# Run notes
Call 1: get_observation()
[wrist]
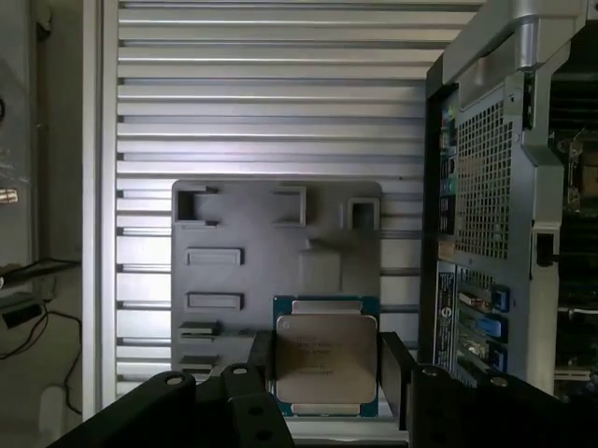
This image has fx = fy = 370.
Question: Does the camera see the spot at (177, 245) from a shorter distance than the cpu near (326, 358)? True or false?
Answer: false

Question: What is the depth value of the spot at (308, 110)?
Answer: ~38.2 cm

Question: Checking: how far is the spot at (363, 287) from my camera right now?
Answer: ~38.0 cm

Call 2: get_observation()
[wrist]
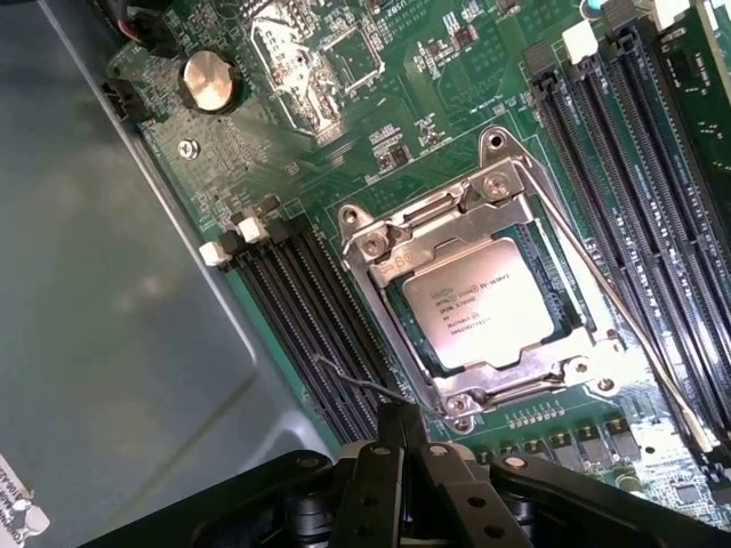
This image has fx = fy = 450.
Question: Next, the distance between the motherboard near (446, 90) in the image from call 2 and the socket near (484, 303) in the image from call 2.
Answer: ~7.1 cm

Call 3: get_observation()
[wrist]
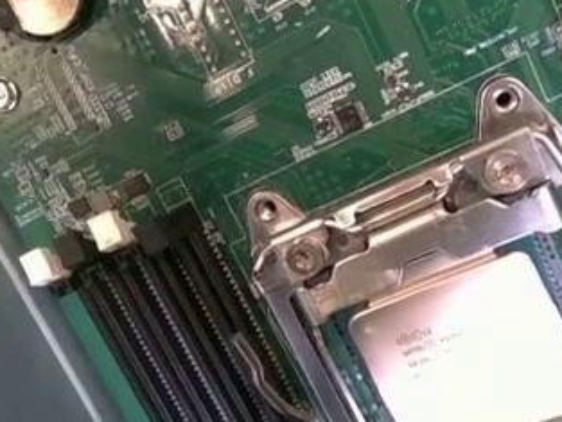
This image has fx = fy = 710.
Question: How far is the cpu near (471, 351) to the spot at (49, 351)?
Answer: ~10.3 cm

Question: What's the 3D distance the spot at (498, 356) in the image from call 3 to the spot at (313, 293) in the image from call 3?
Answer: ~4.2 cm

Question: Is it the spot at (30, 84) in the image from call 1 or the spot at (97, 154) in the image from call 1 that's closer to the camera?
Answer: the spot at (97, 154) in the image from call 1

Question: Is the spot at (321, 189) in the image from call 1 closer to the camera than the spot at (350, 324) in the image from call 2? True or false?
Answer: false

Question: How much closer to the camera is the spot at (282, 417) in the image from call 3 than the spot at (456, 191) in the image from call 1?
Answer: 15.0 cm

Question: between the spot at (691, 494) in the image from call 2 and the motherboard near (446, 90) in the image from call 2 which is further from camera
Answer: the spot at (691, 494) in the image from call 2

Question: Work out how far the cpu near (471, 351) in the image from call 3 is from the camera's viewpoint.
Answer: ~15.3 cm

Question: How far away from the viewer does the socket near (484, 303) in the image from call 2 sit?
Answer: ~15.5 cm

